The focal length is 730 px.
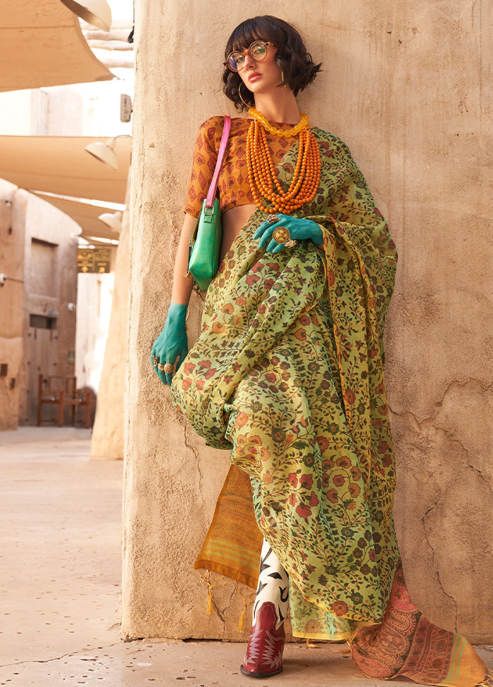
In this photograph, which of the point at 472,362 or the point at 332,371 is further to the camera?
the point at 472,362

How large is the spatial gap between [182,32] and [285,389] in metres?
1.17

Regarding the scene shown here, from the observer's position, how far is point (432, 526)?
7.17ft

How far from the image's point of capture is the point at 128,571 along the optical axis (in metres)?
2.12

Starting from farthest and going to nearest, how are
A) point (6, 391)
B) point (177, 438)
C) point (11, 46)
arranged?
point (6, 391) → point (11, 46) → point (177, 438)

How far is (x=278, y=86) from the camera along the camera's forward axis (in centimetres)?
199

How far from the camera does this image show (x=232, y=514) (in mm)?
2043

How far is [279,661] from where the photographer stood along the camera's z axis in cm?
181

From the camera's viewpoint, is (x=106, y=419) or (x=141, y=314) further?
(x=106, y=419)

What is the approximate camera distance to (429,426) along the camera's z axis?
2205 mm

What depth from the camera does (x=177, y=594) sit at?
83.3 inches

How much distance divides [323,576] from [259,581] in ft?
0.82

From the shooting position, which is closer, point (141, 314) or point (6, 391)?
point (141, 314)

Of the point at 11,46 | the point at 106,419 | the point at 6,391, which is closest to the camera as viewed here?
the point at 11,46

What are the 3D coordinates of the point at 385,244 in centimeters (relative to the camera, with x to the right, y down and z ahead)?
(38, -27, 199)

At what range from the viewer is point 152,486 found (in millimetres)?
2129

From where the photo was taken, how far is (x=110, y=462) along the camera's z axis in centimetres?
782

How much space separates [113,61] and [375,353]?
10.8m

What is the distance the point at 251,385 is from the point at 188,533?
0.64 meters

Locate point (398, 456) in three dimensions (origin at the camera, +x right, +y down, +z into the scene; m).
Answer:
(0.45, 0.34, 2.18)

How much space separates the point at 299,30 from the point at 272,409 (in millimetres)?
1218

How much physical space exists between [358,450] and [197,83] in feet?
3.89

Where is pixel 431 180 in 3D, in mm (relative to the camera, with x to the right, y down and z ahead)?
(568, -500, 2244)
